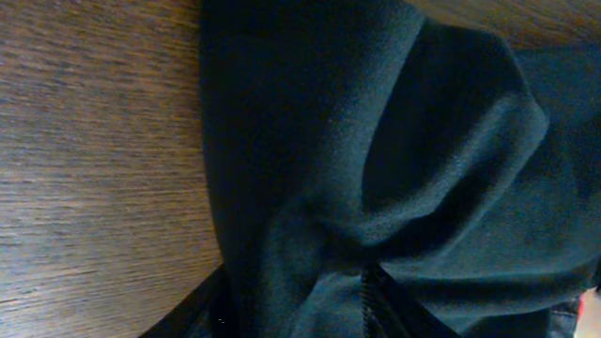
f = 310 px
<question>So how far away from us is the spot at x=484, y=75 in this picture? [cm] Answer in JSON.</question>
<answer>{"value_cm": 10.5}</answer>
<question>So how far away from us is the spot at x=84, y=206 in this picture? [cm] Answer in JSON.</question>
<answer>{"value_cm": 7.6}</answer>
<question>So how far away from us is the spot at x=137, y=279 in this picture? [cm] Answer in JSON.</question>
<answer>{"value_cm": 9.1}</answer>
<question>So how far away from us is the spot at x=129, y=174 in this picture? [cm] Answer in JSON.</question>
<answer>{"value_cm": 7.8}</answer>
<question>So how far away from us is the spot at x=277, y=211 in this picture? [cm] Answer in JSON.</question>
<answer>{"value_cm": 8.9}</answer>
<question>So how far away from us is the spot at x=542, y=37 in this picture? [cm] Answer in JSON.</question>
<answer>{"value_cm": 13.0}</answer>
